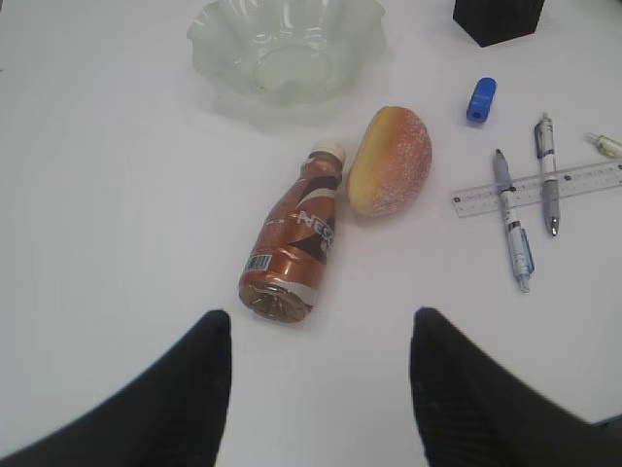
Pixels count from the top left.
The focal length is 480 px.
1. how wide would u say the bread seen at (391, 162) is
6.2 cm.
2. I need to know which of the plate seen at (288, 43) and the bottle seen at (297, 237) is farther from the camera.
The plate.
3. How long is the bread seen at (391, 162)?
10.1 cm.
